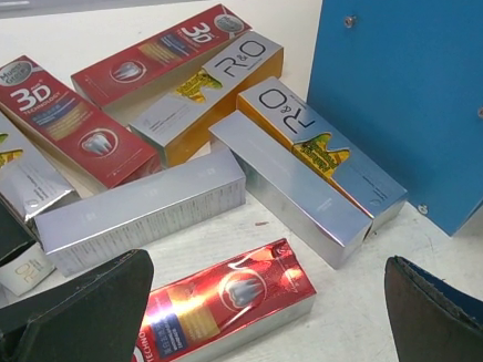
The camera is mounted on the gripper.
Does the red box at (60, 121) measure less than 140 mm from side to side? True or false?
true
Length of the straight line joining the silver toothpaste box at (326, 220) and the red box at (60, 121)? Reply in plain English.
In the real scene, the silver toothpaste box at (326, 220) and the red box at (60, 121) are separated by 261 mm, point to point.
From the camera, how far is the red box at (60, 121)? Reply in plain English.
The estimated depth of the red box at (60, 121) from the camera is 399 mm.
